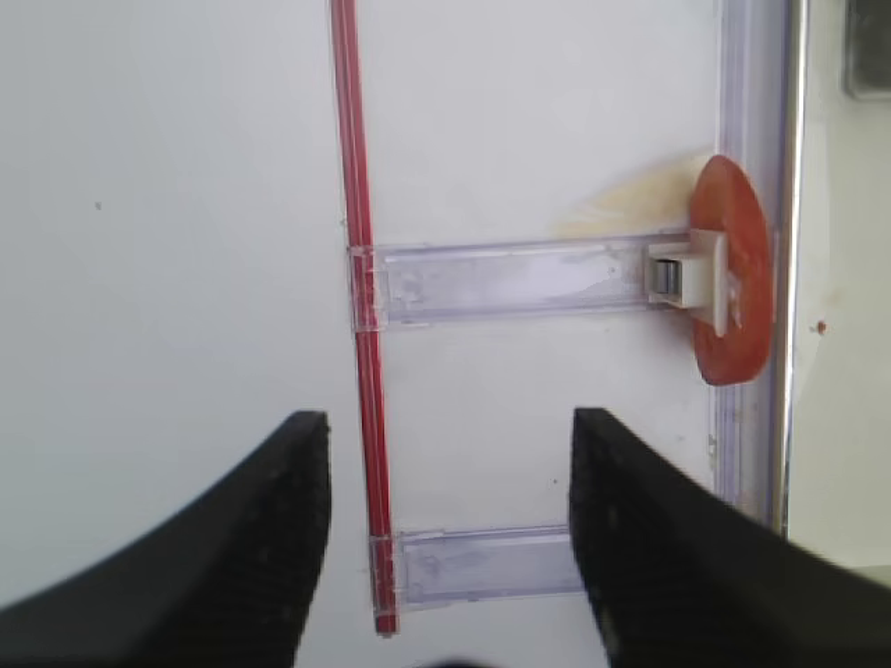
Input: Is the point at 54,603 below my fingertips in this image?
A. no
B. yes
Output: B
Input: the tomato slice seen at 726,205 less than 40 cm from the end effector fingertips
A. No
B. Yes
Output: B
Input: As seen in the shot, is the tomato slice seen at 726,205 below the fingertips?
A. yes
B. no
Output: B
